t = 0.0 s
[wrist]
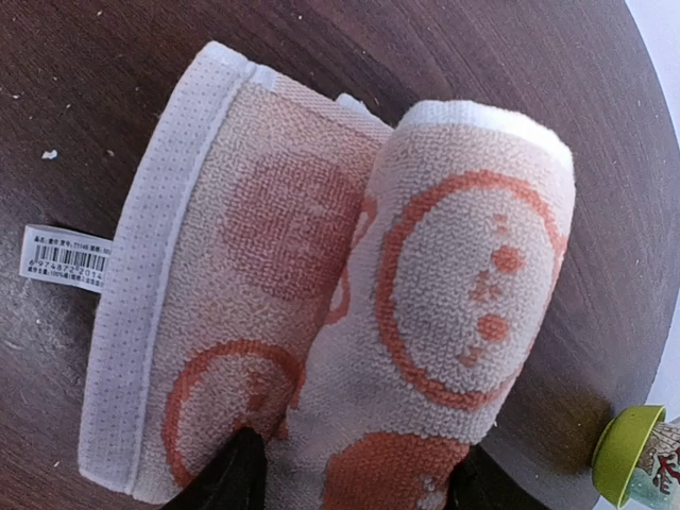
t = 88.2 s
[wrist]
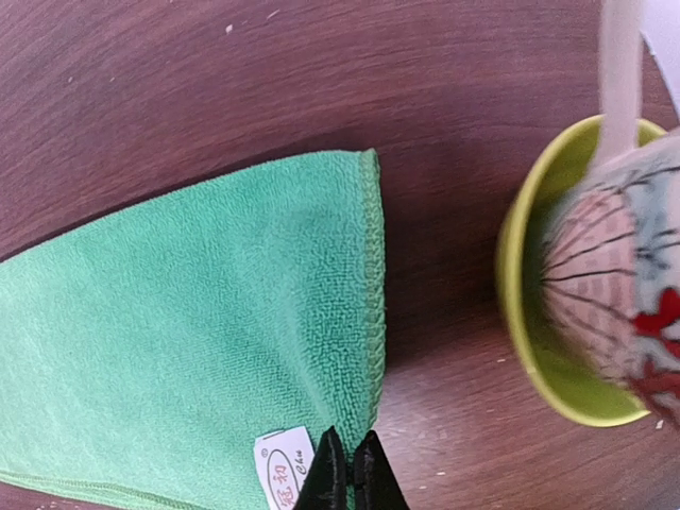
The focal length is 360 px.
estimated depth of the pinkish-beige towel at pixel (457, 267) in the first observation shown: 69 mm.
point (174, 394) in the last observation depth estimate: 144 mm.
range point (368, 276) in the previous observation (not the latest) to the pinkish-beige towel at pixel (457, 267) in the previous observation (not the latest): 19 mm.
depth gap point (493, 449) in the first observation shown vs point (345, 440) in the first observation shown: 98 mm.
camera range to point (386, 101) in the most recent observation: 151 mm.
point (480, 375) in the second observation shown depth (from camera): 149 mm.
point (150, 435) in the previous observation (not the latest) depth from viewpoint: 78 mm.
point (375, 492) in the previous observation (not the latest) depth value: 67 mm.
